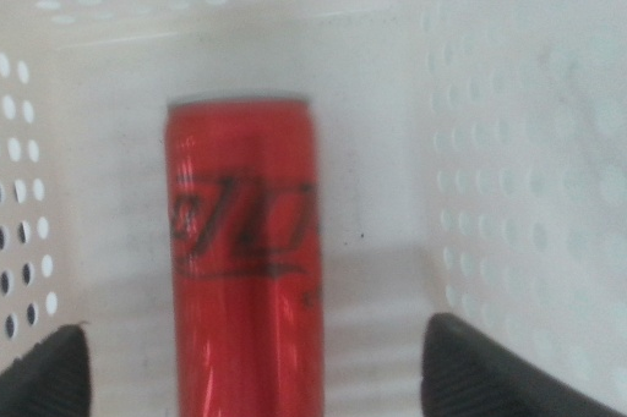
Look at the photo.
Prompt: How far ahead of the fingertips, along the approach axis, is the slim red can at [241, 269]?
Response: About 6.5 centimetres.

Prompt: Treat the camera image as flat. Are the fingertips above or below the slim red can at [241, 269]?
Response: Below.

